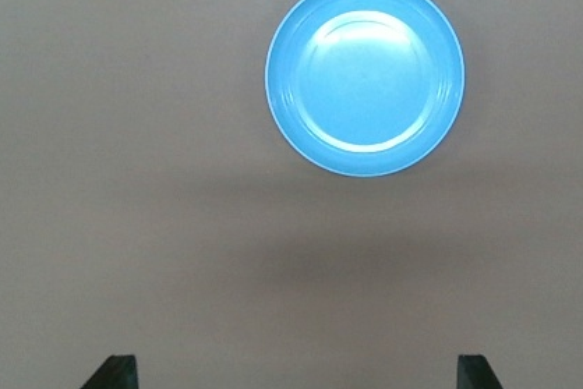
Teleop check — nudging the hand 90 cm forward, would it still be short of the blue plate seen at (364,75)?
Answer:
No.
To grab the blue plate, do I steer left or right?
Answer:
Right.
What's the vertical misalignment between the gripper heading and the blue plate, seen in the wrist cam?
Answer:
Up by 11.6 cm.
